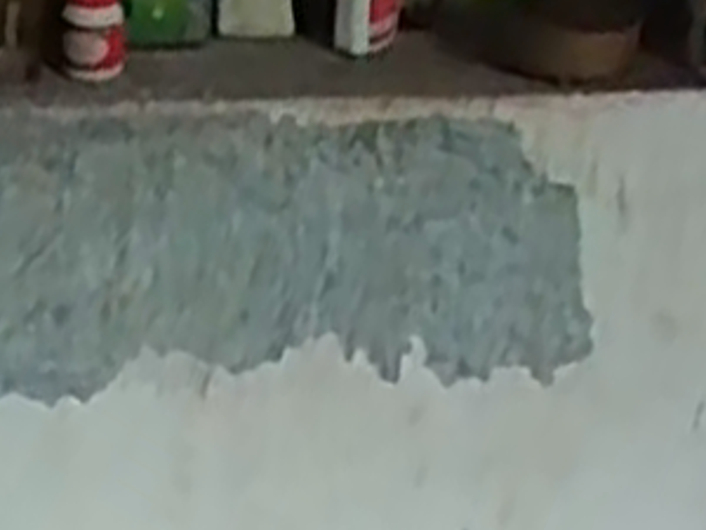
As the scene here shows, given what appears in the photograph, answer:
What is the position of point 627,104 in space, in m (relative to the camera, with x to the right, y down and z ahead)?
(0.189, -0.111, 1.284)

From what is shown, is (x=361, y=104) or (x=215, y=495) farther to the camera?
(x=215, y=495)

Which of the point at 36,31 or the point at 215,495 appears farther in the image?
the point at 215,495

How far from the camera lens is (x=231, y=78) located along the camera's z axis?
1271mm

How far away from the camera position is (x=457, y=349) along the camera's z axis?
1349 millimetres

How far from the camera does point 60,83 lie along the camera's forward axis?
4.018 feet

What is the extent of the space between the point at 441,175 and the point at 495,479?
28.2 cm

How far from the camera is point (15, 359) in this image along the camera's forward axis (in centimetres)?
129.0

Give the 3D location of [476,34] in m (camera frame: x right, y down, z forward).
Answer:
(0.089, -0.167, 1.332)

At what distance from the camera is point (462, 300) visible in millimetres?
1319

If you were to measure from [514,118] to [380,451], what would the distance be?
0.949 feet

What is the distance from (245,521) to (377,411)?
136 mm

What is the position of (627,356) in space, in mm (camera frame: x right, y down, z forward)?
(199, 66, 1361)

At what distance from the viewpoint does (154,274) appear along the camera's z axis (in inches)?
50.55

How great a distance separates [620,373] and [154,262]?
1.168 feet

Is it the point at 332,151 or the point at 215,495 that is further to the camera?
the point at 215,495

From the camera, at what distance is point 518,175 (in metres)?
1.269

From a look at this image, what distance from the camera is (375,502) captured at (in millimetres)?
1421

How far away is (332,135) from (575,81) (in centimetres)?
17.8

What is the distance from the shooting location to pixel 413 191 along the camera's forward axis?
1.268 meters

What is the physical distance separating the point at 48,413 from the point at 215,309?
144 mm
